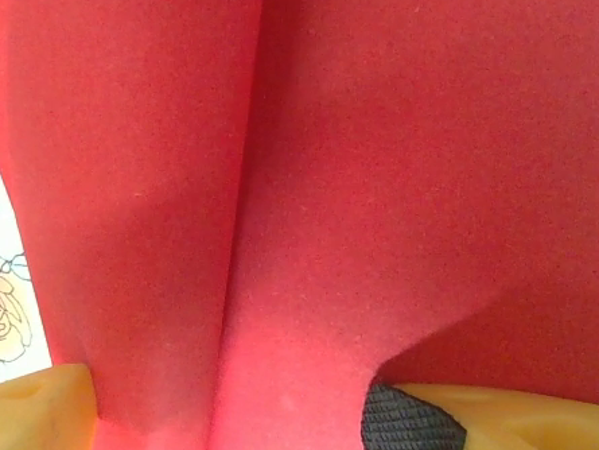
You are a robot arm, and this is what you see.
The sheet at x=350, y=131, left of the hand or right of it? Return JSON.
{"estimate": "right"}
